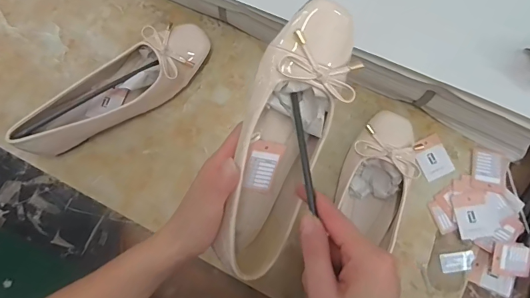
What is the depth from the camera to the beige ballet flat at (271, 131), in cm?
32.6
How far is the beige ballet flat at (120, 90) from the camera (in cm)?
45.9
